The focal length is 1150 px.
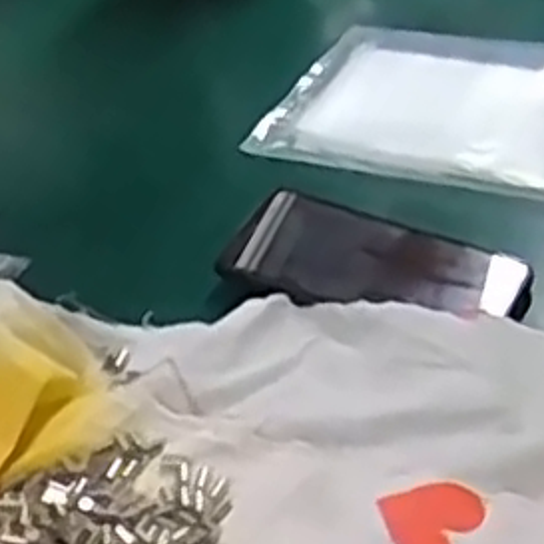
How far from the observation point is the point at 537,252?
0.63 meters

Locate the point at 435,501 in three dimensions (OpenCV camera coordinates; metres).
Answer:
(0.071, 0.098, 0.503)

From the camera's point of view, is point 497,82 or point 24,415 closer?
point 24,415

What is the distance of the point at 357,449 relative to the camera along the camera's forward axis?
538 mm

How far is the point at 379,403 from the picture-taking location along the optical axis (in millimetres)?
564

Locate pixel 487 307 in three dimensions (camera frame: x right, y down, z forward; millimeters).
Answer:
(116, 19, 614)

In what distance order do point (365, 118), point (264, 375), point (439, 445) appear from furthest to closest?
point (365, 118)
point (264, 375)
point (439, 445)

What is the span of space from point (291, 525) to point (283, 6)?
0.56 meters

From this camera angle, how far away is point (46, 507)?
1.703 ft

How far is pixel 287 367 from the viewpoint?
589 mm

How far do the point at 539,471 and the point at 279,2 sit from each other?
1.867ft

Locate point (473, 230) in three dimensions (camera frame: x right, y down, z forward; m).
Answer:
(0.114, -0.023, 0.644)

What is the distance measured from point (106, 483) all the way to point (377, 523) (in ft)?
0.41

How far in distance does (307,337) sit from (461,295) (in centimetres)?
8.4

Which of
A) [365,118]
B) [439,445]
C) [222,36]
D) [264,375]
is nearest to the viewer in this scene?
[439,445]

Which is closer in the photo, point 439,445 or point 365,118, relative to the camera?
point 439,445

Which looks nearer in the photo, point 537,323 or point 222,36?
point 537,323

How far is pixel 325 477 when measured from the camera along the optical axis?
0.53 m

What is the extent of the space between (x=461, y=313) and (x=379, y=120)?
19.8cm

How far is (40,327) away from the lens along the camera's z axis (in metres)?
0.57

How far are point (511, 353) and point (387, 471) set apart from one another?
0.09m

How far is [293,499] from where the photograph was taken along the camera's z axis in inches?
20.56

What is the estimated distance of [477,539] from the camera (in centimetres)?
49.2
